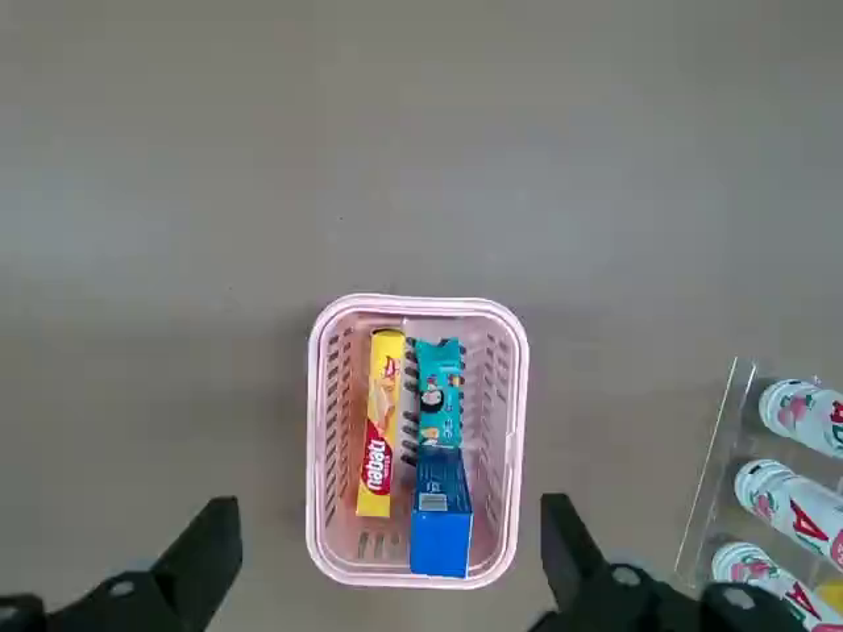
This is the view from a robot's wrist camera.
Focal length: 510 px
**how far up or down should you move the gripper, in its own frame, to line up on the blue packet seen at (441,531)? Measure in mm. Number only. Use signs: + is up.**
-169

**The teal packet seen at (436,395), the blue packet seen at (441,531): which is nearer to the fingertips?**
blue packet

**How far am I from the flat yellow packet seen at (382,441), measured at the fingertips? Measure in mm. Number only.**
378

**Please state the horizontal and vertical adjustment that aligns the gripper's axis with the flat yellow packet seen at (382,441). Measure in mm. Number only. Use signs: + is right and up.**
(-35, -115)

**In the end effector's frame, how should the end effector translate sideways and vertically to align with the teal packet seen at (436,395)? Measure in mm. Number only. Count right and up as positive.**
(22, -82)

